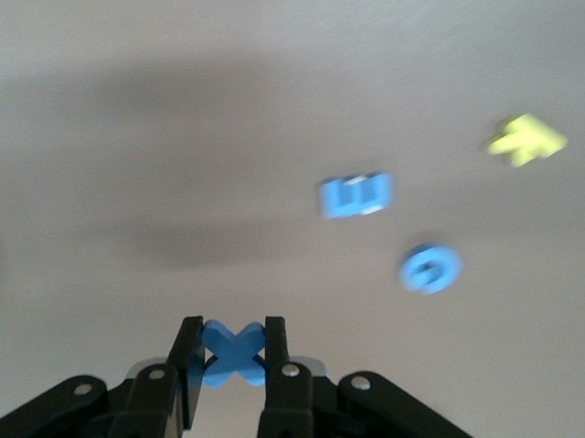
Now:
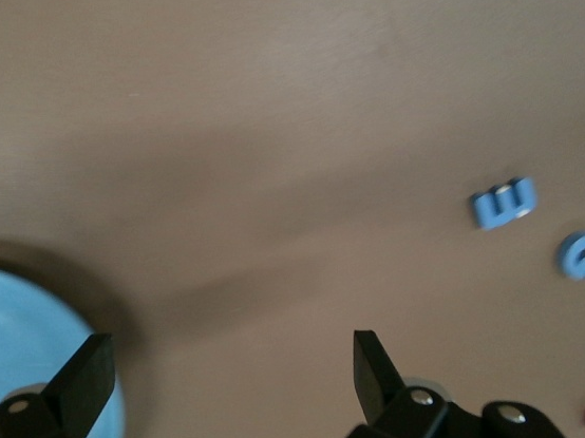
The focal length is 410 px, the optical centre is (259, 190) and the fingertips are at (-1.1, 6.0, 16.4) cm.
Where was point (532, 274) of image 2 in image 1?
[368, 274]
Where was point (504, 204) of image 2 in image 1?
[353, 195]
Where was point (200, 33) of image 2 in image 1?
out of view
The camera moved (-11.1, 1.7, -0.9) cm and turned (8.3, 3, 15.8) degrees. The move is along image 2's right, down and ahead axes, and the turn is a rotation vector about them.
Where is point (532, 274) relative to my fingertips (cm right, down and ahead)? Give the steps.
Match in image 1: (368, 274)
Lens distortion: small
With the camera's turn undone = (368, 274) rotated by (-8.3, -3, -15.8) degrees = (376, 305)
Disparity in x = 376 - 532 = -156 px
Pixels from centre = 376 - 259 = 117 px
Depth = (focal length · move right - pixels from centre · move ahead) / disparity = (410 · (-11.1) - 117 · (-0.9)) / (-156) = (-4551 - (-105.3)) / (-156) = -4445.7 / (-156) = 28.5 cm
Right of the camera ≈ 19.2 cm
Down from the camera ≈ 5.9 cm
Offset = (right, down, depth) - fingertips = (19.2, 5.9, 28.5) - (-1.1, 6.0, 16.4) = (20.3, -0.1, 12.1) cm
Between the fingers? no
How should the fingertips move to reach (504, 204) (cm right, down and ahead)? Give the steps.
Match in image 1: (353, 195)
Lens distortion: small
With the camera's turn undone = (353, 195) rotated by (-8.3, -3, -15.8) degrees = (337, 231)
Disparity in x = 337 - 504 = -167 px
Pixels from centre = 337 - 259 = 78 px
Depth = (focal length · move right - pixels from centre · move ahead) / disparity = (410 · (-11.1) - 78 · (-0.9)) / (-167) = (-4551 - (-70.2)) / (-167) = -4480.8 / (-167) = 26.8 cm
Right of the camera ≈ 16.2 cm
Down from the camera ≈ 0.9 cm
Offset = (right, down, depth) - fingertips = (16.2, 0.9, 26.8) - (-1.1, 6.0, 16.4) = (17.3, -5.1, 10.4) cm
Between the fingers? no
